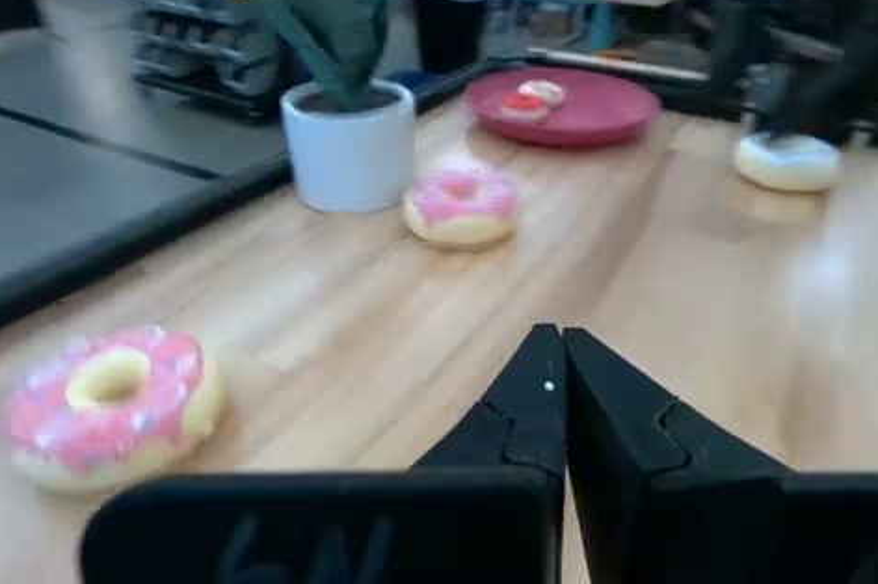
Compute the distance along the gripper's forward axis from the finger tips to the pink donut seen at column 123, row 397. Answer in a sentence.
In the gripper's forward direction, the gap from the tips to the pink donut seen at column 123, row 397 measures 12.6cm.
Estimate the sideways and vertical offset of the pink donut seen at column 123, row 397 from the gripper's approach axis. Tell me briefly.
Shift 17.7cm left and 9.1cm down.
